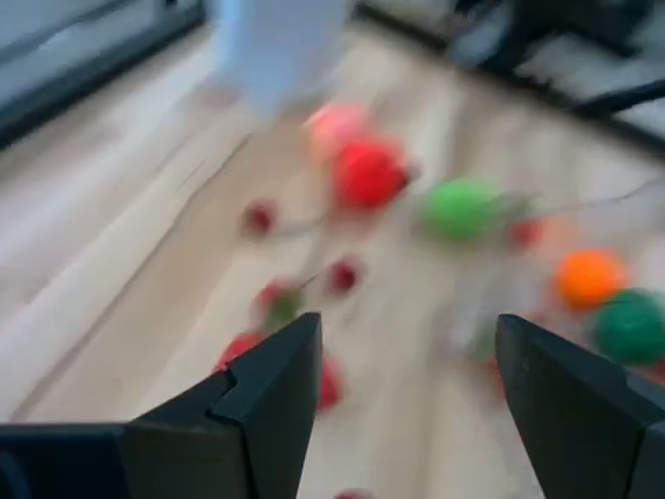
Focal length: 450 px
Distance from the scattered berries @ (338, 275) to the point at (363, 255) (cm)?
4.9 centimeters.

Depth estimate for the point at (179, 290), please. (Unit: cm)
30.6 centimeters.

What depth would a depth sensor at the camera report for the scattered berries @ (338, 275) (cm)?
32.6 centimeters.

Am I right that the point at (105, 370) is closer to the camera than the point at (570, 63), or not? Return a boolean.
True

The point at (625, 383) closer than 20 centimeters to the lens? Return a boolean.
True

What is the depth value of the point at (90, 221) (cm)?
32.4 centimeters.

From this vantage point, how far off is the point at (363, 255) (cm)?
36.8 centimeters.

Find the distance between the point at (154, 160) and the camera. (Unit: cm)
37.6 centimeters.

